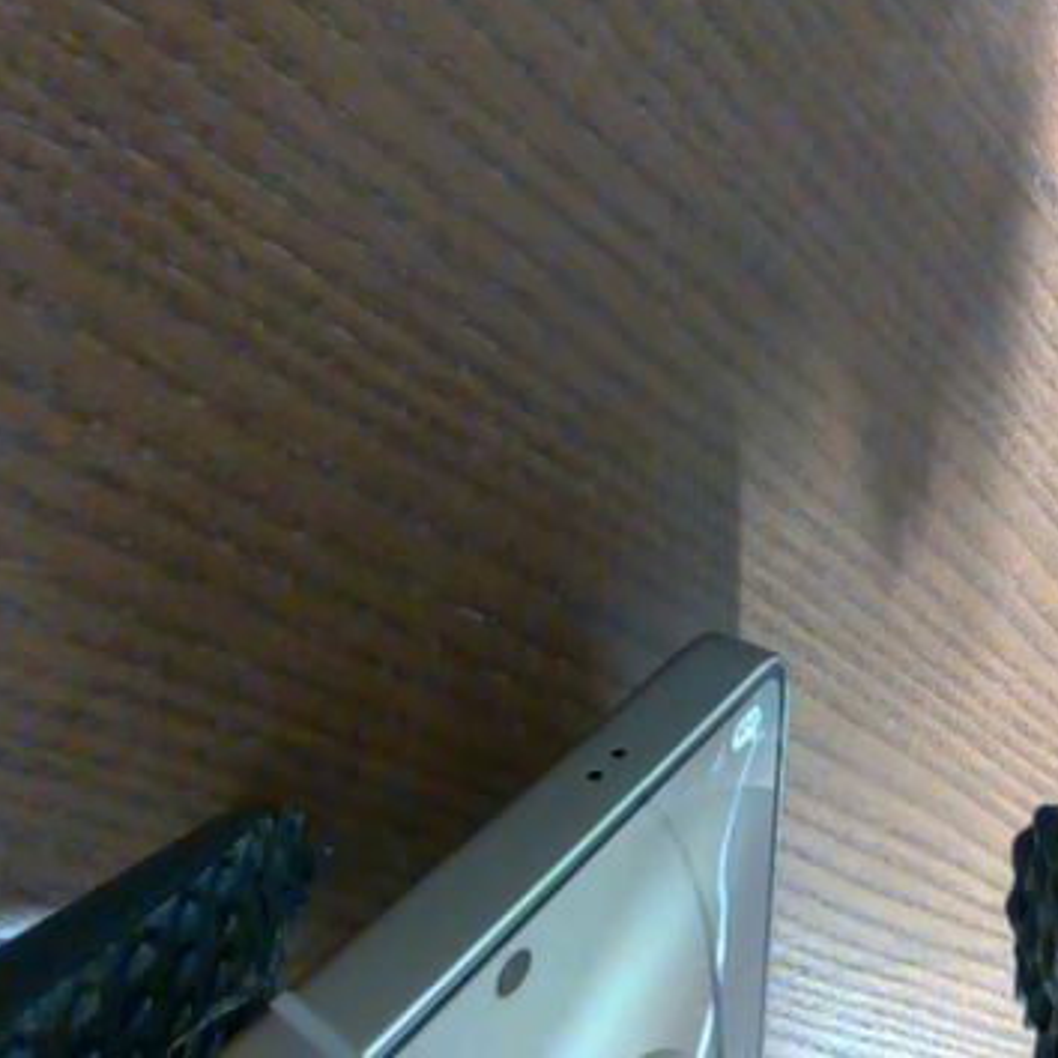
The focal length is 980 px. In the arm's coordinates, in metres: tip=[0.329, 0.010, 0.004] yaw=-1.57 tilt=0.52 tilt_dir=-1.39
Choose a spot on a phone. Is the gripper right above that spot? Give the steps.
Phone: pixel (575, 942)
Spot straight below the gripper: (643, 864)
Offset right in the image ≈ -0.012 m
Offset up in the image ≈ 0.005 m, after correcting for the viewing angle (in raw pixels, the point is below the landing spot)
Image right, in the arm's axes = (cos(yaw), sin(yaw)) = (cos(-1.57), sin(-1.57)) = (0.001, -1.000)
Image up, in the arm's axes = (-sin(yaw), cos(yaw)) = (1.000, 0.001)
Move = offset right × image right + offset up × image up = -0.012 × (0.001, -1.000) + 0.005 × (1.000, 0.001) = (0.005, 0.012) m
Target = tip + move = (0.329, 0.010) + (0.005, 0.012) = (0.334, 0.022) m
Distance to move = √(0.005² + 0.012²) = 0.013 m
Lined up (within 0.02 m)? 0.013 < 0.02, so yes
